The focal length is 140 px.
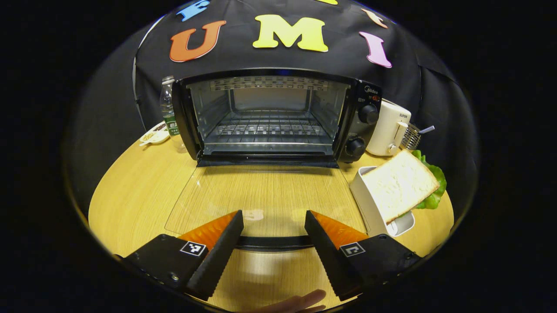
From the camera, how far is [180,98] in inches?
6.06

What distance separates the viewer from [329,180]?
0.23 meters

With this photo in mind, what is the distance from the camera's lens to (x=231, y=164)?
23.3 cm

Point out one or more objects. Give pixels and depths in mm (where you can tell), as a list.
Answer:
- glass door (261, 198)
- white holder (374, 206): 139 mm

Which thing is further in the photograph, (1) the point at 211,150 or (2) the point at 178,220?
(1) the point at 211,150

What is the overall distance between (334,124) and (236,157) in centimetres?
18.2

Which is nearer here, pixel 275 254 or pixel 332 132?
pixel 275 254

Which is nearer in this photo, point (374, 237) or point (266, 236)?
point (374, 237)

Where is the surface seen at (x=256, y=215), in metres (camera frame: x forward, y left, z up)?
(0.180, 0.028, -0.089)

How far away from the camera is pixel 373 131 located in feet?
0.64

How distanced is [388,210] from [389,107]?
0.24m

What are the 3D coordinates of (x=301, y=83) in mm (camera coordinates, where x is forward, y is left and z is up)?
(231, -47, 169)

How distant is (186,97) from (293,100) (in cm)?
29.4

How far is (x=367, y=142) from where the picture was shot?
0.21 meters

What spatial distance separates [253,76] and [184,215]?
25.1 centimetres

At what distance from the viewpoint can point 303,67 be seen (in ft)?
1.58

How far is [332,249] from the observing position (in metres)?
0.07

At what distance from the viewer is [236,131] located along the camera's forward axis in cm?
28.5
